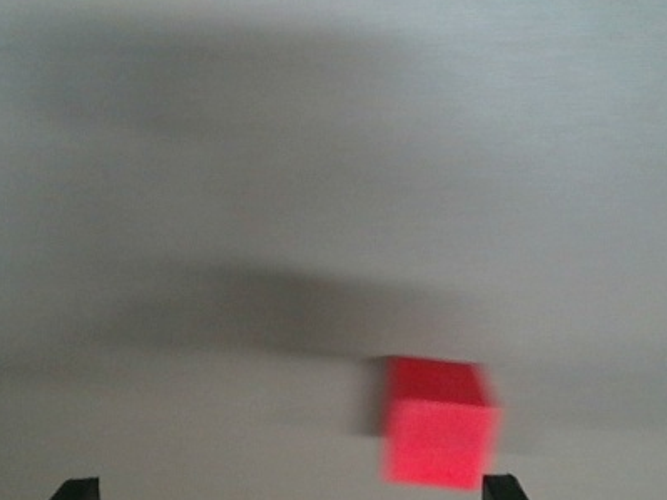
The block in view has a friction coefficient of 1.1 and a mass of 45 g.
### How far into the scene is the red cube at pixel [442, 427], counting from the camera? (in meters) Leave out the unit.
0.225

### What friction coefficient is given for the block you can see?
The block's friction coefficient is given as 1.1.

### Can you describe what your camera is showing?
A slightly blurry red block sits on a plain grey surface with soft shadows, and two dark tips show at the bottom edge.

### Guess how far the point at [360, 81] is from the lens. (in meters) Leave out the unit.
0.219

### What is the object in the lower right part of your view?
A red block

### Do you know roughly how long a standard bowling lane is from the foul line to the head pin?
It is about 18.3 metres, or 60 feet, from the foul line to the head pin.

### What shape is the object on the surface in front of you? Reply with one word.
Cube

